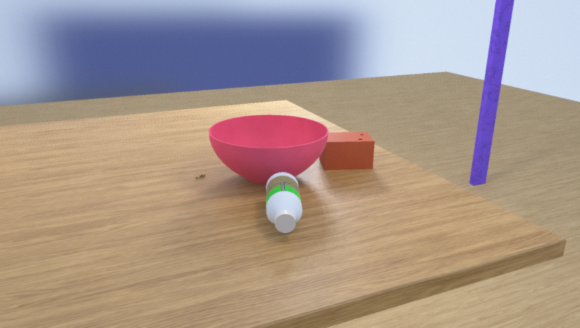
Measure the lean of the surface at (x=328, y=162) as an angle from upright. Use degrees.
0 degrees
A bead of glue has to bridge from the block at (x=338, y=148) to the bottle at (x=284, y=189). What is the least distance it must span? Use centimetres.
16.1 cm
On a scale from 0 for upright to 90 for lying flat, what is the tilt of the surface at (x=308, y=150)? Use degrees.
10 degrees
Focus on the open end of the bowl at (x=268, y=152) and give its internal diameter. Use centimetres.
21.5 cm
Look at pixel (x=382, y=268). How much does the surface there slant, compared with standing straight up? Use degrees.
90 degrees
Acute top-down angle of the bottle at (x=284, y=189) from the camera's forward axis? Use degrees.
3 degrees
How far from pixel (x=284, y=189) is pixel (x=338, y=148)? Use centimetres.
25.1 cm
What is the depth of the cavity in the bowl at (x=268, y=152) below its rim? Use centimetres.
8.9 cm
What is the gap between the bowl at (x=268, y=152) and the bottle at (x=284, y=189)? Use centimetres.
1.7 cm
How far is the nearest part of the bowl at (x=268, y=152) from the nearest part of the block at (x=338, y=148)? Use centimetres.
1.2 cm
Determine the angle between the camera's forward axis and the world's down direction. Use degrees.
70 degrees
